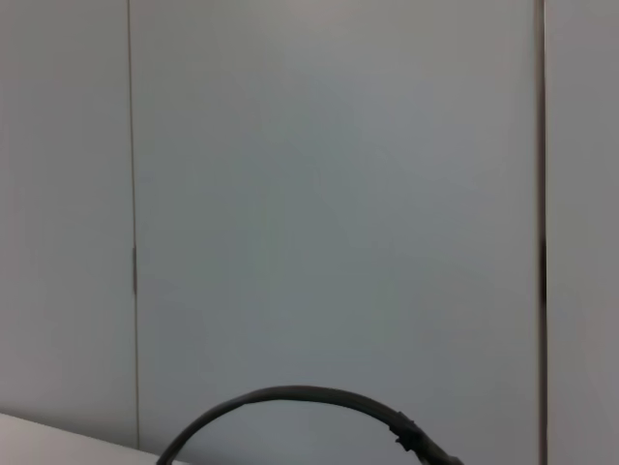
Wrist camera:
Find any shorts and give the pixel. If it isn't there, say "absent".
absent
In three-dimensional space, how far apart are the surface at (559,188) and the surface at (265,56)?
10.5 inches
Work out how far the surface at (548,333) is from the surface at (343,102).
9.1 inches
